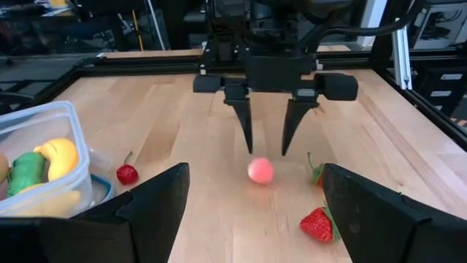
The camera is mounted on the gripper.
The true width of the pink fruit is 3.3 centimetres.
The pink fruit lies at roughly 28.9 centimetres from the camera.
